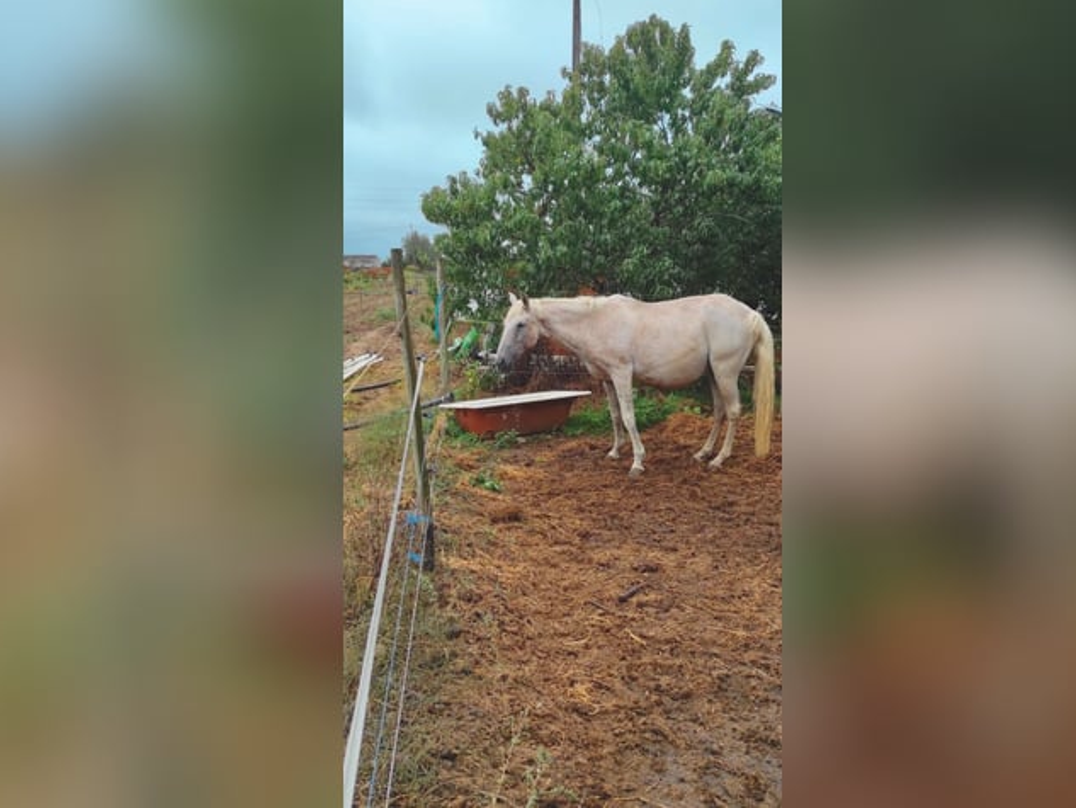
The distance from the camera to the fence post at 412,395 is 424 cm.
The actual length of the fence post at 412,395 is close to 167 cm.
